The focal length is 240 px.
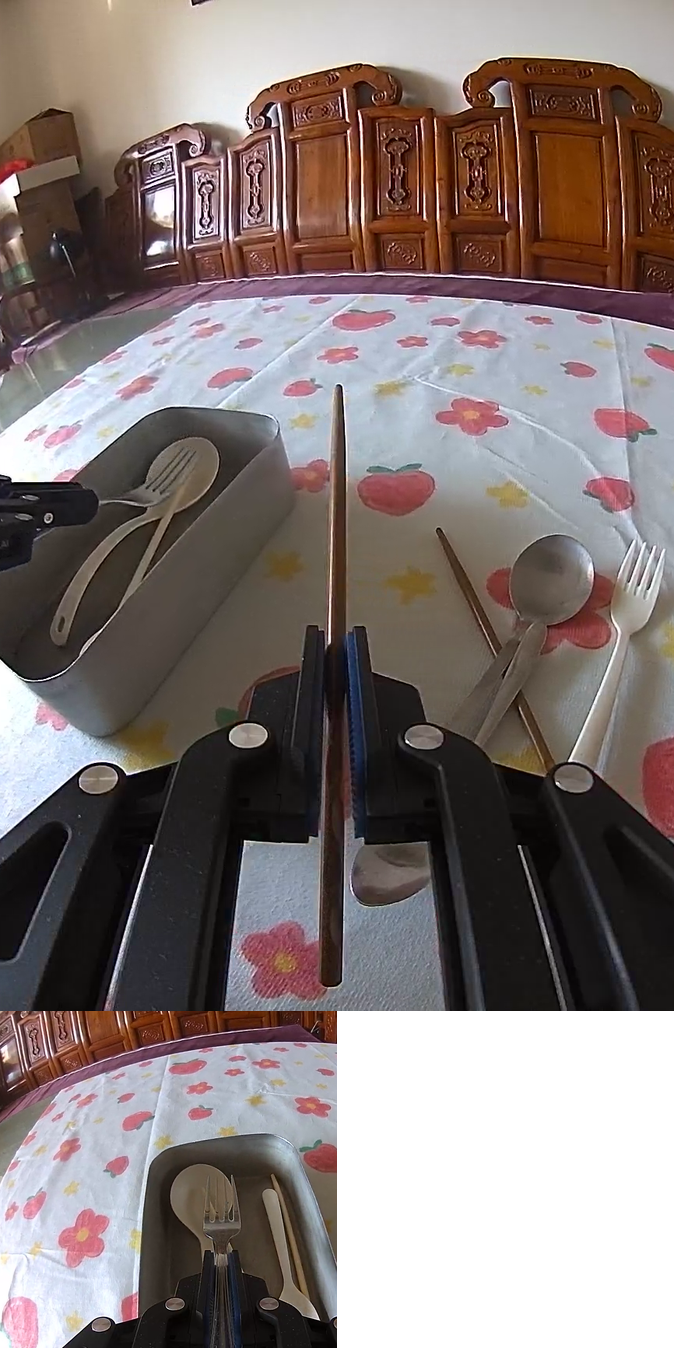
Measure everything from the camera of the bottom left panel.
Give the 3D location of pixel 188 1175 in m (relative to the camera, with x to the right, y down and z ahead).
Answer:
(0.016, -0.003, 0.191)

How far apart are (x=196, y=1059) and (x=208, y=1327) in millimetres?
525

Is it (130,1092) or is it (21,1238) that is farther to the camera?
(130,1092)

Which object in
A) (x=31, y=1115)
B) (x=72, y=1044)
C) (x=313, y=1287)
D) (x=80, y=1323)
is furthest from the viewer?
(x=72, y=1044)

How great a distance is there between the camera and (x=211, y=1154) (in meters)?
0.211

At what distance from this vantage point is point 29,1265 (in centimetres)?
24.3

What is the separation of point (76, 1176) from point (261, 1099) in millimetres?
284

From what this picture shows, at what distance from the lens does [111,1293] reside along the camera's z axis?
0.634 feet

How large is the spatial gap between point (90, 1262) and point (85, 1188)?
0.344 ft

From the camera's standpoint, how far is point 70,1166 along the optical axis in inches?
13.32

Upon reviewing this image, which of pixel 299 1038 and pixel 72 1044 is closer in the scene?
pixel 299 1038

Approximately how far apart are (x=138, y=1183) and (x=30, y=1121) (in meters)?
0.467

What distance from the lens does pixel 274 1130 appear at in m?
0.267

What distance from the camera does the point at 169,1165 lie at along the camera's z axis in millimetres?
211

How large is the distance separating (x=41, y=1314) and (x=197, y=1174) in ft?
0.704

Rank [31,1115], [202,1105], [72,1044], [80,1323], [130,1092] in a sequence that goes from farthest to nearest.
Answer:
[72,1044]
[31,1115]
[130,1092]
[202,1105]
[80,1323]

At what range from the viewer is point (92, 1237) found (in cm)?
24.0

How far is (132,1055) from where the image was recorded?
101.7 cm

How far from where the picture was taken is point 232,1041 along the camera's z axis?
0.833m

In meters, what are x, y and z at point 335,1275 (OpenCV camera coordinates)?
(0.092, 0.055, 0.102)

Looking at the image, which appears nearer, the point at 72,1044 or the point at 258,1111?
the point at 258,1111

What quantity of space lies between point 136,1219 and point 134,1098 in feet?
0.865

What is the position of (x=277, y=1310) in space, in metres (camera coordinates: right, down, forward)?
(0.035, 0.045, 0.065)
